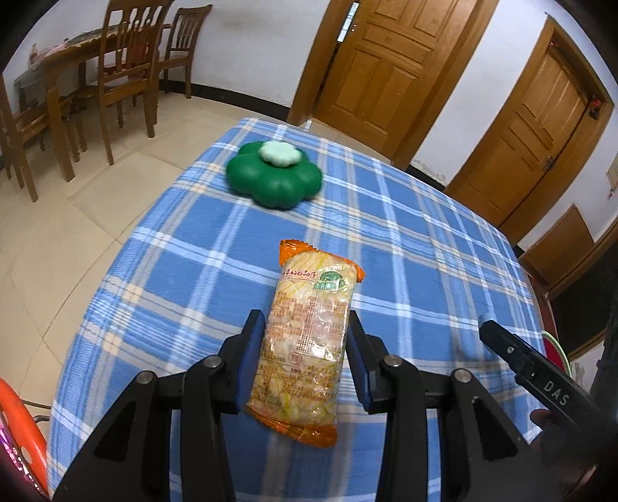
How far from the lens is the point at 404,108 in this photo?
143.2cm

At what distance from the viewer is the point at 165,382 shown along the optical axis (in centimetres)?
6.4

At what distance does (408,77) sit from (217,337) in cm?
193.8

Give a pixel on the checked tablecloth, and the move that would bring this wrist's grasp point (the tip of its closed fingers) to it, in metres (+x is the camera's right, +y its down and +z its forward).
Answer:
(185,247), offset (-0.086, -0.040, 0.025)

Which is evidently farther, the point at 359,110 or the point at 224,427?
the point at 359,110

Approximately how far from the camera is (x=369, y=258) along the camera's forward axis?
20.4 cm

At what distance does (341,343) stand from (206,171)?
20.2 cm

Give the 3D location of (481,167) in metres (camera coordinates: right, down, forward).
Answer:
(1.460, -0.731, 1.487)

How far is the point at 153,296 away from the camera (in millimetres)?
127

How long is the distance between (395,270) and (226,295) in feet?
0.479

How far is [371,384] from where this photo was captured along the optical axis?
6.7 centimetres

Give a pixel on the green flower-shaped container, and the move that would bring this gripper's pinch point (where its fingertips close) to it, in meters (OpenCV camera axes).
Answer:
[274,176], offset (-0.026, -0.102, 0.063)

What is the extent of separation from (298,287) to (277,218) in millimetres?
100

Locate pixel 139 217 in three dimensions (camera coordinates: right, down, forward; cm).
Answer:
(-69.3, -15.5, 80.4)

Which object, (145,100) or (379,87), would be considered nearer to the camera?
(145,100)

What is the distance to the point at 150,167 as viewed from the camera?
0.982 metres

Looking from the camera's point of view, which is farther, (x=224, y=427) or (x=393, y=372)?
(x=224, y=427)

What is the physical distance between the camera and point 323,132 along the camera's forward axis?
5.543ft

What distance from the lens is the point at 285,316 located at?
0.105m
